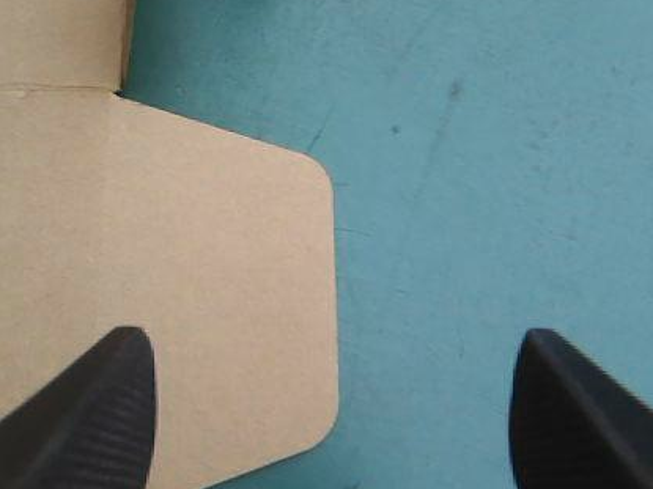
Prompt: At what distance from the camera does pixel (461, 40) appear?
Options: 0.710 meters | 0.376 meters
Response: 0.376 meters

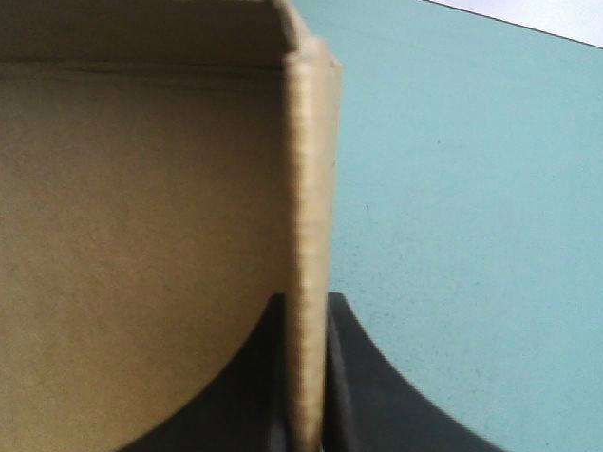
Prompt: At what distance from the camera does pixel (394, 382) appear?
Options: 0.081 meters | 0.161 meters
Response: 0.081 meters

